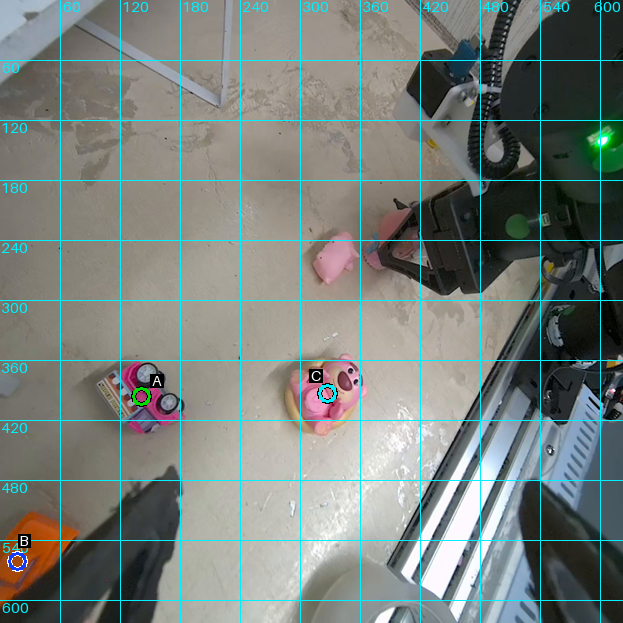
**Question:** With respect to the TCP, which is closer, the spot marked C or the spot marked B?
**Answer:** spot marked C

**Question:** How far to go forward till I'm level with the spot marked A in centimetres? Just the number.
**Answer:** 11.5

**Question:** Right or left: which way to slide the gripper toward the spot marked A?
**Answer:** left

